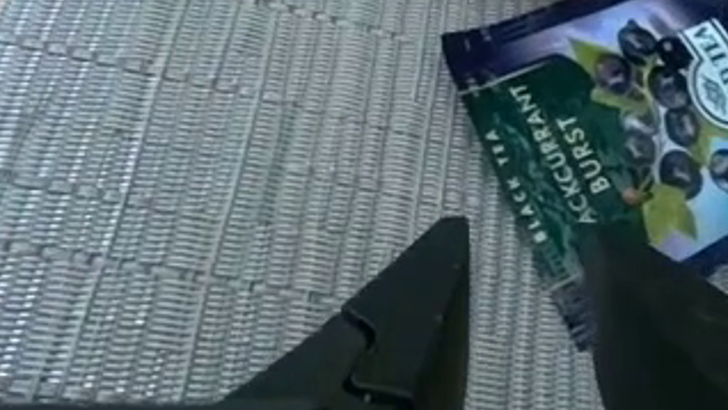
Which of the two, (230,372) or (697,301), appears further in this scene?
(230,372)

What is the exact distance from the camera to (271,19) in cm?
14.1

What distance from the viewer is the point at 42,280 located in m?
0.120

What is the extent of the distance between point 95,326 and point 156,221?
1.8 cm

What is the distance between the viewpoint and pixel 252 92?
0.136 m

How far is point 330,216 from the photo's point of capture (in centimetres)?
13.1

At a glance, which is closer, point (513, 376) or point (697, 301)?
point (697, 301)

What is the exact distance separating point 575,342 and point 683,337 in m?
0.064

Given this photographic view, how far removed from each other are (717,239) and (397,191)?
0.066 metres

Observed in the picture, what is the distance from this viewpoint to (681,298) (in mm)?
76

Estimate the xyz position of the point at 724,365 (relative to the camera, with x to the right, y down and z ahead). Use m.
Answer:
(0.032, 0.014, 0.063)

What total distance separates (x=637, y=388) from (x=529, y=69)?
3.12 inches

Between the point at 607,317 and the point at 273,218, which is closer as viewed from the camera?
the point at 607,317

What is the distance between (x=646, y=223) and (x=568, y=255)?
0.061 feet

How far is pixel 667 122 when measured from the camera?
0.147 metres

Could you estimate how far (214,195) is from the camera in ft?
0.421

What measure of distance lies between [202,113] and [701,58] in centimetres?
10.4

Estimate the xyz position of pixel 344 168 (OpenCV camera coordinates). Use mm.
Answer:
(-3, -7, 134)

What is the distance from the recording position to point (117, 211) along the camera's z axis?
0.411ft

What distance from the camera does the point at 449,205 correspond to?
0.444 feet

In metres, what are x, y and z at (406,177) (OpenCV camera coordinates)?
(0.008, -0.005, 0.136)
